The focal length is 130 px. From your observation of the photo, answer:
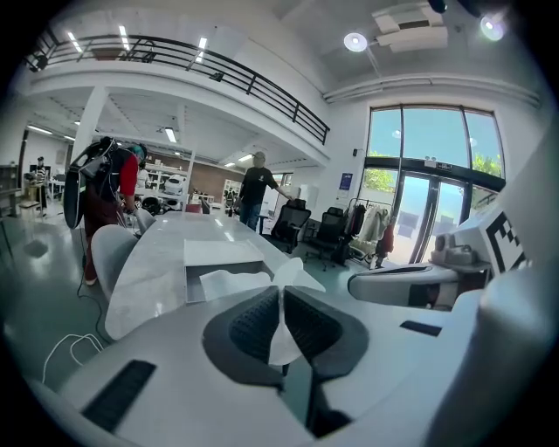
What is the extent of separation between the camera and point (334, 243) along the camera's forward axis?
92.15 inches

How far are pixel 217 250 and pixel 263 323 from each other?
371 millimetres

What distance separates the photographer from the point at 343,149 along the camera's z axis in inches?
124.61

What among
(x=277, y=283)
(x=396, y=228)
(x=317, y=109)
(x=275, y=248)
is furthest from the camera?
(x=317, y=109)

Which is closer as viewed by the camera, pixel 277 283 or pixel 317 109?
pixel 277 283

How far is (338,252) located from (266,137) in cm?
314.9

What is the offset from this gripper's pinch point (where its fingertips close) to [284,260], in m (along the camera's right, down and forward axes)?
(0.012, 0.130, 0.515)

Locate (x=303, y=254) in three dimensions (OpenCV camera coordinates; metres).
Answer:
(0.496, 0.677, 2.742)

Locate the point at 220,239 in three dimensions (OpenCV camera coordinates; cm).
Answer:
(-32.6, 9.2, 67.9)

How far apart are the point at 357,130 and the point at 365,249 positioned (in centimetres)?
317.7

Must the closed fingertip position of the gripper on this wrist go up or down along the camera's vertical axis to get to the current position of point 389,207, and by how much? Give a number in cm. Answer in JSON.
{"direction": "up", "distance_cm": 41.0}

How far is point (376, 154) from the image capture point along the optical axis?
2.731 meters

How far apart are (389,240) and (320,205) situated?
195.4 centimetres

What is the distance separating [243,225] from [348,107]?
182.05 inches

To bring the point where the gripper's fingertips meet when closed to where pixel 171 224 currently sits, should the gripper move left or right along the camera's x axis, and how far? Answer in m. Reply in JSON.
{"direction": "left", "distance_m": 0.664}

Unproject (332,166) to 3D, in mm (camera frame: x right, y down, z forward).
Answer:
(1472, -1606, 3416)

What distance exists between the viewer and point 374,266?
2361 millimetres

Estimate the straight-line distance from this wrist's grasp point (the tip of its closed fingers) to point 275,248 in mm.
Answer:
659

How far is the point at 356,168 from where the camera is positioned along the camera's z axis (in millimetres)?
2934

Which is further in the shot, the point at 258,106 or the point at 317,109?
the point at 317,109

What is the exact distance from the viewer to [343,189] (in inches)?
124.79

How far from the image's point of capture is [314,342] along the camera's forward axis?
0.067m

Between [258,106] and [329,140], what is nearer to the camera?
[258,106]

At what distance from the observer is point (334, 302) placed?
71 millimetres

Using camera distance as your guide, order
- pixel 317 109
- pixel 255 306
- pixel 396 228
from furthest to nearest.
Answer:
pixel 317 109 > pixel 396 228 > pixel 255 306

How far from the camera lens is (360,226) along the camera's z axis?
2690 mm

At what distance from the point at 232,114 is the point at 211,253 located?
2.626 m
